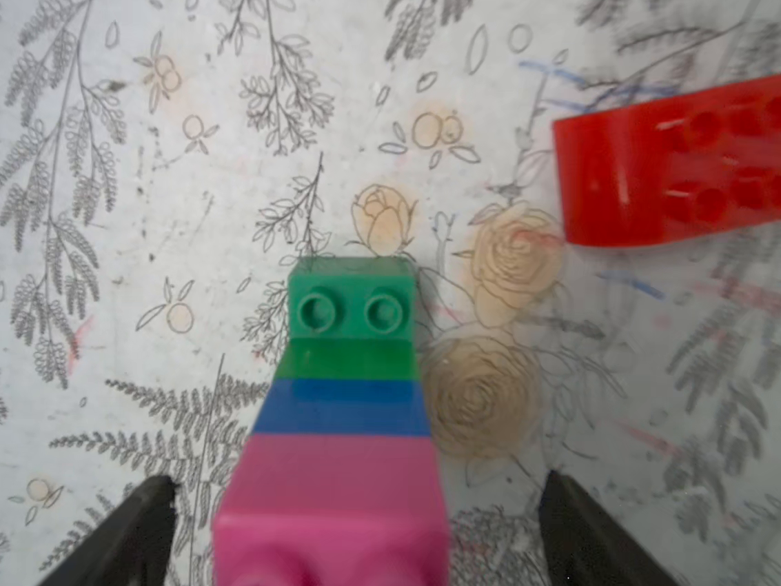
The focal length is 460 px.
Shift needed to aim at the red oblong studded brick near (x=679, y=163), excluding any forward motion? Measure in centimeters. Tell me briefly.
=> 7.3 cm right and 5.4 cm up, then it's aligned.
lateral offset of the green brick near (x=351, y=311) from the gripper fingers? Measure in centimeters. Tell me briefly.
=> 0.2 cm left, more or less.
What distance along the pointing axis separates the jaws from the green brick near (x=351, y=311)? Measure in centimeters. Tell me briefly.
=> Roughly 3.1 cm.
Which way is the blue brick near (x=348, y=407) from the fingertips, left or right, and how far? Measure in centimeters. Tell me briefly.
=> 0.2 cm left, more or less.
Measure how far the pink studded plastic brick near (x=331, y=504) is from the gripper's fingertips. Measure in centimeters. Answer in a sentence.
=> It's 3.6 cm.
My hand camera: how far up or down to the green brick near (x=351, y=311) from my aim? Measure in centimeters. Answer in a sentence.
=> Go 2.3 cm up.
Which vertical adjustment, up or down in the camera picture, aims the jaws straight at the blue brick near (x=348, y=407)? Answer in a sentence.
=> It has to go up to point at the blue brick near (x=348, y=407).
